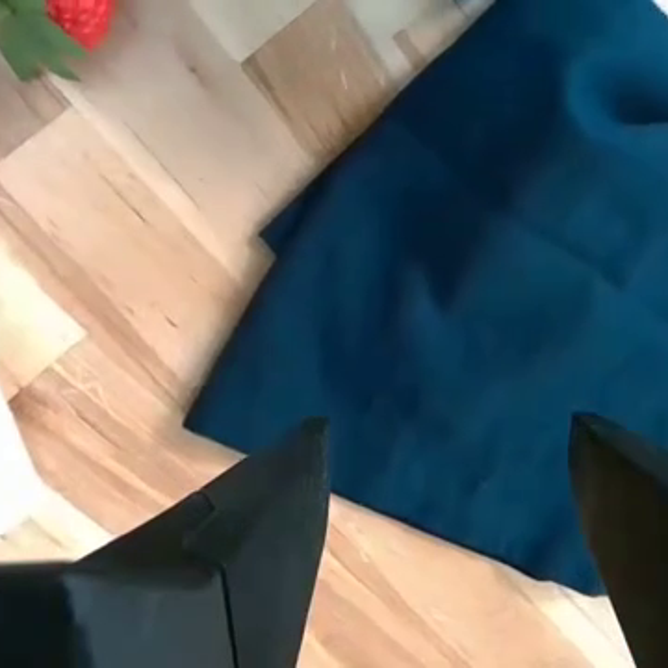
Prompt: Tell me the along-axis distance from the gripper's tips to the red berry @ (86, 26). (in cm)
Response: 6.8 centimetres along the approach axis.

Prompt: Does the end effector need a leftward or rightward shift to align with the red berry @ (86, 26)?
Response: Left, I think.

Prompt: In the wrist cam view, is the red berry @ (86, 26) up or down from where the gripper points, and by how much? (in cm)
Response: Moving 7.5 centimetres up aligns it.

